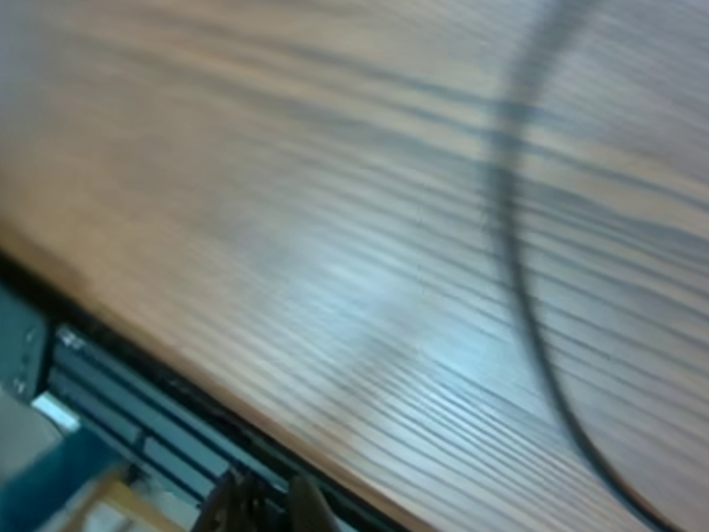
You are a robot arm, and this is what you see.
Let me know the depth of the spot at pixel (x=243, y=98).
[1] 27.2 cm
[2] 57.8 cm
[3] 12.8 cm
[1]
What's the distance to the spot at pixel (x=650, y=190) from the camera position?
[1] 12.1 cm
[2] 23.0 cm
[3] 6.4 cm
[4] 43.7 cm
[2]
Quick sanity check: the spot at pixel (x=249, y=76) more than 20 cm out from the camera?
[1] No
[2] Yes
[2]
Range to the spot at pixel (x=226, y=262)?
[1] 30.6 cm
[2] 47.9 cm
[1]
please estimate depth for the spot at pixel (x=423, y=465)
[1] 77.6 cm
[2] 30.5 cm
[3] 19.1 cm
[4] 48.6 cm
[2]
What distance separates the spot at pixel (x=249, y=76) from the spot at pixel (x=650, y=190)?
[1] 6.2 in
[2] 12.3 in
[1]
